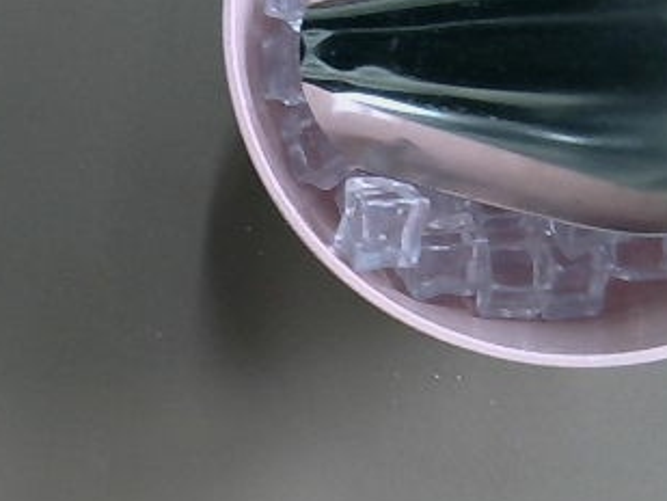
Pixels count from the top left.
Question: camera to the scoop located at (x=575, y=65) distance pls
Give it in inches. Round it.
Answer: 11in

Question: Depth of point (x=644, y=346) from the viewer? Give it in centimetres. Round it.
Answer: 29cm

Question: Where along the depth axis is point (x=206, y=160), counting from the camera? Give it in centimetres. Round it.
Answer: 38cm

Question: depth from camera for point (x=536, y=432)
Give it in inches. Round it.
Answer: 15in

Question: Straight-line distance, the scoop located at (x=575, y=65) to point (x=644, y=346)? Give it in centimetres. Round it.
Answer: 8cm

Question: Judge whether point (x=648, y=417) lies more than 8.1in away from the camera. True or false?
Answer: true

